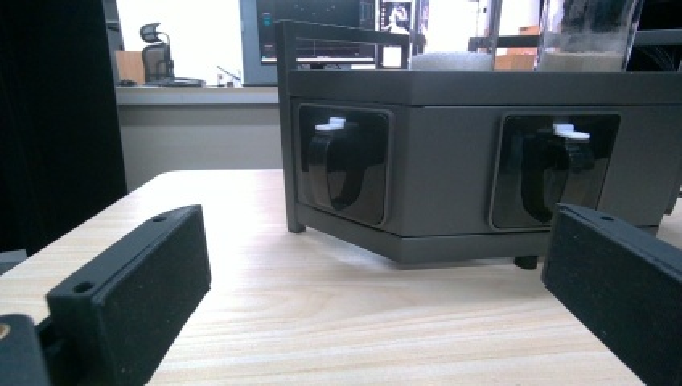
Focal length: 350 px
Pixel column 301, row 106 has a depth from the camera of 30 cm.
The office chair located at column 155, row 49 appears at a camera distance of 266 cm.
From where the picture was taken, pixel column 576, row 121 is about 23 cm away.
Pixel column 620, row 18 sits 22 cm from the camera.
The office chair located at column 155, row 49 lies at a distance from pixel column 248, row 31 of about 123 cm.
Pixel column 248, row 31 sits 188 cm from the camera.
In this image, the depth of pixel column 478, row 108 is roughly 22 cm.
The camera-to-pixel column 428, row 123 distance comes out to 23 cm.
